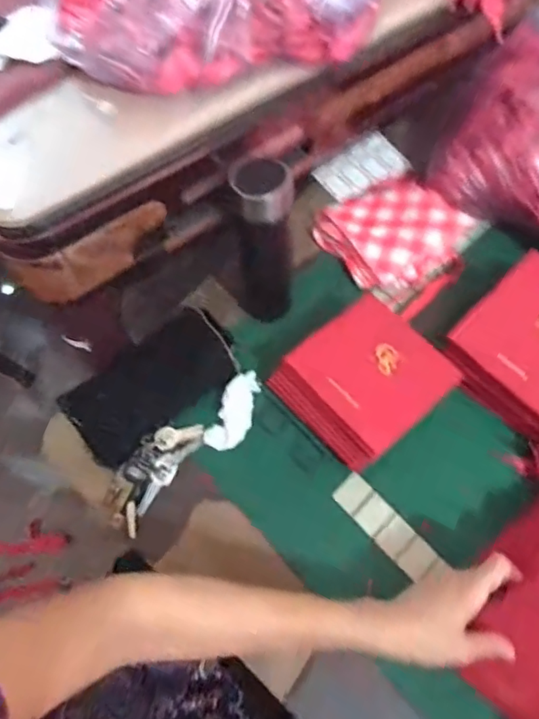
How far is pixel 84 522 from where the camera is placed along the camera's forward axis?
1.03 meters

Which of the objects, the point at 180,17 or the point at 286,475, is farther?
the point at 286,475

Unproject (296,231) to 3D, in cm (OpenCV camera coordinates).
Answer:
(3.8, -18.2, 74.6)

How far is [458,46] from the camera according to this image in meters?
0.62

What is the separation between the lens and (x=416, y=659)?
463 mm

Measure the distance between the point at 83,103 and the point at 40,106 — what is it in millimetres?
35

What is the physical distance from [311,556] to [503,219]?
0.49 m

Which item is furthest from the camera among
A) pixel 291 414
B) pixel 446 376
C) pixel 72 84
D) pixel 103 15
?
pixel 291 414

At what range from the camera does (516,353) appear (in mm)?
579

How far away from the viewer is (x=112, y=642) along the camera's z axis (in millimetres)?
362

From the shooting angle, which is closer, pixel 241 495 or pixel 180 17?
pixel 180 17

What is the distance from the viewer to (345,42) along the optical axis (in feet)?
1.59

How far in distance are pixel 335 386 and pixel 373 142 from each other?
436mm

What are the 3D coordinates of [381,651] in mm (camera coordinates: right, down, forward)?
(102, 266, 479)

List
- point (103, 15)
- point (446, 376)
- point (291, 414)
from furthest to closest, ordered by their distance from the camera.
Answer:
point (291, 414) > point (446, 376) > point (103, 15)

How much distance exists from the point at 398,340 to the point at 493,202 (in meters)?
0.26

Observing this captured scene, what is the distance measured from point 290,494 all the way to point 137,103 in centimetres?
42.8

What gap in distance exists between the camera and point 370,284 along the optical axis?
681mm

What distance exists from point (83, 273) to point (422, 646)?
452 mm

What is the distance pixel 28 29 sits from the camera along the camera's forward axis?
18.67 inches

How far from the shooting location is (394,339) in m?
0.58

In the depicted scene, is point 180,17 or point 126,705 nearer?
point 180,17

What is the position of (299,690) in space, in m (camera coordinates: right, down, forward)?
(0.029, 0.319, 0.507)
